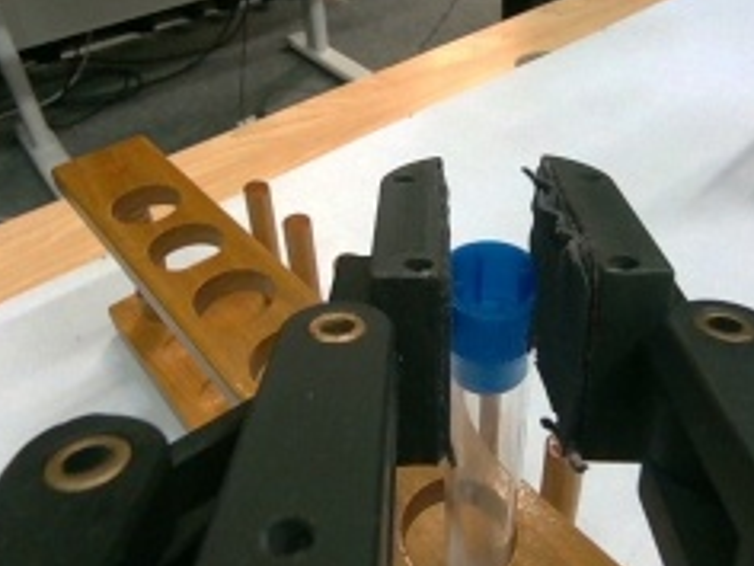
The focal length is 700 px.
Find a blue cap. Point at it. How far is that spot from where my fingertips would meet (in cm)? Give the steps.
Where the fingertips would meet: at (483, 242), depth ≈ 11.4 cm
Blue cap: at (493, 267), depth ≈ 9.4 cm
Ahead = object depth − fingertip depth = 9.4 − 11.4 = -2.0 cm
Right of the fingertips ≈ 0.0 cm
Down from the fingertips ≈ 0.2 cm
Distance = √(ahead² + right² + down²) = √((-2.0)² + 0.0² + 0.2²) = 2.0 cm
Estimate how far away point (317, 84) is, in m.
1.831
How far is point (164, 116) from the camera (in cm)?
172.5
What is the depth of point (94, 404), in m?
0.268
